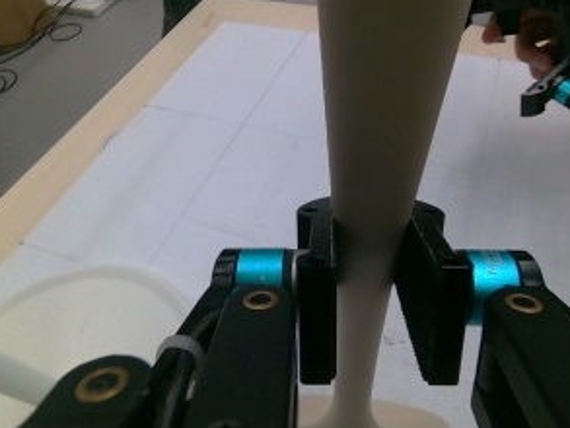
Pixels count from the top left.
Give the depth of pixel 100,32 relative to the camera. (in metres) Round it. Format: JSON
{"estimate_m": 1.98}
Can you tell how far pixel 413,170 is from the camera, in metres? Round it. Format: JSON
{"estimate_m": 0.08}
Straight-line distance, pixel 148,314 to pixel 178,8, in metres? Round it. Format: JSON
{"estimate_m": 1.29}
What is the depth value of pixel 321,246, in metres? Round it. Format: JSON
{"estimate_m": 0.08}
